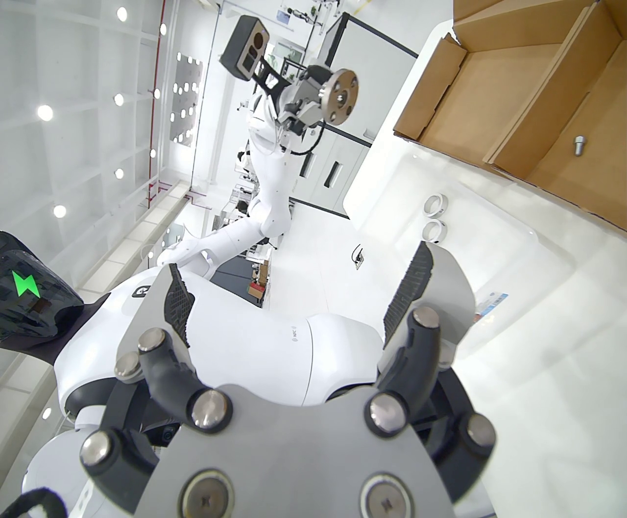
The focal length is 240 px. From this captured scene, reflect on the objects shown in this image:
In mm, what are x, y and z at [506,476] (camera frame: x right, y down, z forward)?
(240, 259, 232)

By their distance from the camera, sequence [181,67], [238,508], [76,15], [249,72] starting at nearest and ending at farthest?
[238,508] < [249,72] < [76,15] < [181,67]

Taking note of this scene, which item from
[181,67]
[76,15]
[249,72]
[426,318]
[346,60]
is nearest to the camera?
[426,318]

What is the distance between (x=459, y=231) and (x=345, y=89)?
0.994 ft

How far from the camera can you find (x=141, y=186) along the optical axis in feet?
20.989

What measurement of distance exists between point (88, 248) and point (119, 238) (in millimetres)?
903

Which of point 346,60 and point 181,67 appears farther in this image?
point 181,67

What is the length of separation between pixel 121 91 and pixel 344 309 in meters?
6.430

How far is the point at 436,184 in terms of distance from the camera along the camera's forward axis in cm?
47.1

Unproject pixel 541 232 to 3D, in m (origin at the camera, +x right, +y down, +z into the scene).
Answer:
(0.308, -0.022, 0.273)

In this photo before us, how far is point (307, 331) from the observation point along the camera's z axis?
1.699 ft

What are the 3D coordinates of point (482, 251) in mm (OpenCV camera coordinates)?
(280, 2, 343)

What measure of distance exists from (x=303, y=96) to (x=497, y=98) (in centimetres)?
35.0

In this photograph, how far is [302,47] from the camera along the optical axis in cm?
549.0

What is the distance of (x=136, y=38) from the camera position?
4811 mm

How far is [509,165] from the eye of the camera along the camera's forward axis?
29.1 cm

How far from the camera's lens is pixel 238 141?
6470 millimetres

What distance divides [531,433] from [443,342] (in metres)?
0.308

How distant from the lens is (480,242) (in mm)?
351

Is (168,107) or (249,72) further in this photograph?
(168,107)

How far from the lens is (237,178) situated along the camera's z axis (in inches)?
268.56

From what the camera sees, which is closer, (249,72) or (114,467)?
(114,467)

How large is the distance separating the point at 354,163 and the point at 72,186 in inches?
227.26
